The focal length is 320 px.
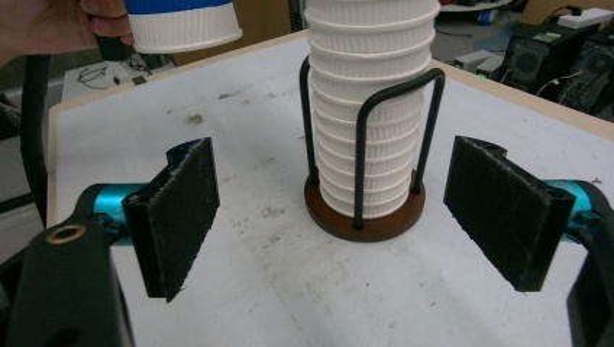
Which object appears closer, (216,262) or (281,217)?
(216,262)

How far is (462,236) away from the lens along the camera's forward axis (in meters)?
0.249

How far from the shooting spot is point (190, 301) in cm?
22.7

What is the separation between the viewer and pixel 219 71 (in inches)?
21.26

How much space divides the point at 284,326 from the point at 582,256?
22.0 centimetres

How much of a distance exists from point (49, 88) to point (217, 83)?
7.596 feet

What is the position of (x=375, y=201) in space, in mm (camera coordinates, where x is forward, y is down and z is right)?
(243, 22, 53)

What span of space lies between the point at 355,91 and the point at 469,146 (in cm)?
9.7

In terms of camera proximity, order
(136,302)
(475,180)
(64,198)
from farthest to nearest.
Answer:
(64,198)
(136,302)
(475,180)

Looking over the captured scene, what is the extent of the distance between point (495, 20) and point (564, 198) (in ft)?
10.073

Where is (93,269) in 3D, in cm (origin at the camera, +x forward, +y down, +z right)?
(5.4, 1.7, -3.7)

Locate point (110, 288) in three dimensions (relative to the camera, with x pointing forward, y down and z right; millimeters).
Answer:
(51, 19, -32)

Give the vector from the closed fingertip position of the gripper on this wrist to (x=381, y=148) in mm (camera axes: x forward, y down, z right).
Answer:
(98, -23, 41)

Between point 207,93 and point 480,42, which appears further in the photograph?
point 480,42

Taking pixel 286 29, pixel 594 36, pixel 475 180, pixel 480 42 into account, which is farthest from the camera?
pixel 480 42

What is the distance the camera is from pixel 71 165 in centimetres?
37.0

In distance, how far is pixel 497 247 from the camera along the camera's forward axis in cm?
8.7

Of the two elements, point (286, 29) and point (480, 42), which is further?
point (480, 42)

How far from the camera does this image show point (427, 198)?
282mm

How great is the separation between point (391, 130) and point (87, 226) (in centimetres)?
17.5

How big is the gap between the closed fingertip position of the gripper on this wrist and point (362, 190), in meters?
0.113

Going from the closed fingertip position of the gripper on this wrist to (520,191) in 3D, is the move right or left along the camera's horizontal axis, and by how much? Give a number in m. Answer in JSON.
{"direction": "right", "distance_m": 0.044}

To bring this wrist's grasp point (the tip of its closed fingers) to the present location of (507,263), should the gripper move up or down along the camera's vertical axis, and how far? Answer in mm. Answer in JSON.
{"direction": "down", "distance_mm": 18}

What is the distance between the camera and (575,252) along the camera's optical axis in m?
0.230

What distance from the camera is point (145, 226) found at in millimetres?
68

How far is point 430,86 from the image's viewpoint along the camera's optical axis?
439mm
